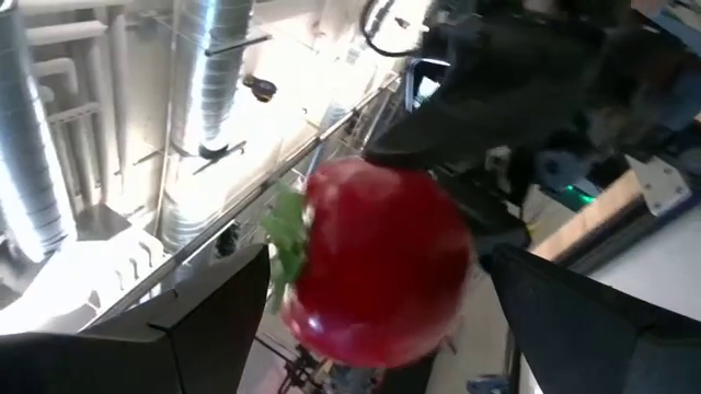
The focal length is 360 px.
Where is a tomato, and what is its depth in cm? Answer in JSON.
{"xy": [370, 304], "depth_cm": 8.8}
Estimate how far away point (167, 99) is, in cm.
283.8
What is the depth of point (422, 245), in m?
0.092
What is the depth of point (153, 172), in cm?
308.2
